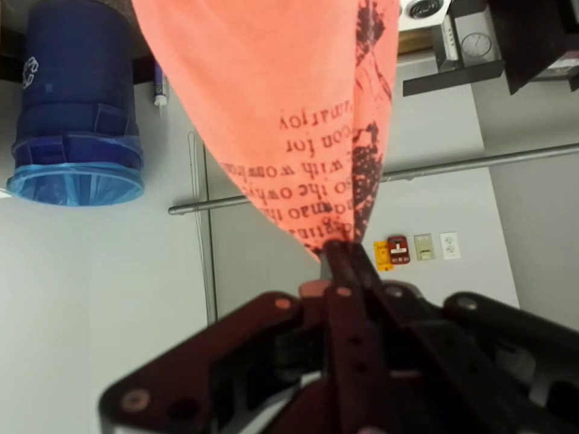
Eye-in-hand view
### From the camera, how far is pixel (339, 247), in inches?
Approximately 6.3 in

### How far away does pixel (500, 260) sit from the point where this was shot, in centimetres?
Approximately 186.0 cm

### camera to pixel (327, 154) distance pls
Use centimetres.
Approximately 15.6 cm

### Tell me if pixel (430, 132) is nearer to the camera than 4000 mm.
Yes

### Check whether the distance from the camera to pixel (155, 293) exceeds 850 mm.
Yes

